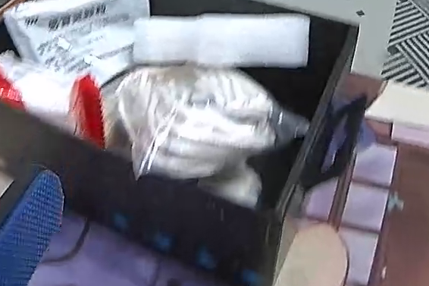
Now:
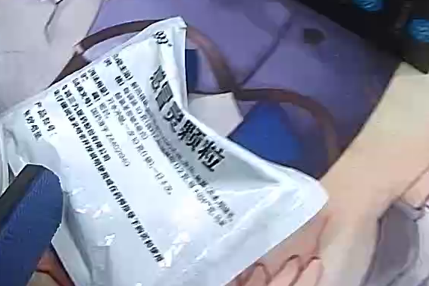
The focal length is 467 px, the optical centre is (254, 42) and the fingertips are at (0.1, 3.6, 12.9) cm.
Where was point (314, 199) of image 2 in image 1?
out of view
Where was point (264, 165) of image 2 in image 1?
out of view
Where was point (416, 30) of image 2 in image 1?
[246, 276]
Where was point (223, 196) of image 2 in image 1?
out of view
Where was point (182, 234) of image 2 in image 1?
out of view
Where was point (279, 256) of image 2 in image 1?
out of view
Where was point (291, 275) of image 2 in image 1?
out of view
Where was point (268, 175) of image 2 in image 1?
out of view
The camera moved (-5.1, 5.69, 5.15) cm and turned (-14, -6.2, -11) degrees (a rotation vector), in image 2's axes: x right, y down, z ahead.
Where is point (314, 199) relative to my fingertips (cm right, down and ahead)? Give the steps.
Same point in image 1: out of view, so can't triangulate
Estimated depth: about 11.7 cm
Right of the camera: about 1.6 cm
Down from the camera: about 4.1 cm
Offset = (right, down, depth) - fingertips = (1.6, 4.1, 11.7) - (0.1, 3.6, 12.9) = (1.5, 0.5, -1.2) cm
Is that point where the fingertips would close? yes
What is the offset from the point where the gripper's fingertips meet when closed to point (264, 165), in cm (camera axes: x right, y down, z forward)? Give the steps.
Same point in image 1: out of view, so can't triangulate
Estimated depth: about 11.6 cm
Right of the camera = (x - centre x) * depth / focal length = (264 - 254) * 11.6 / 467 = 0.2 cm
Down from the camera = (y - centre y) * depth / focal length = (165 - 42) * 11.6 / 467 = 3.1 cm
Offset = (right, down, depth) - fingertips = (0.2, 3.1, 11.6) - (0.1, 3.6, 12.9) = (0.1, -0.5, -1.3) cm
Is that point where the fingertips would close? yes
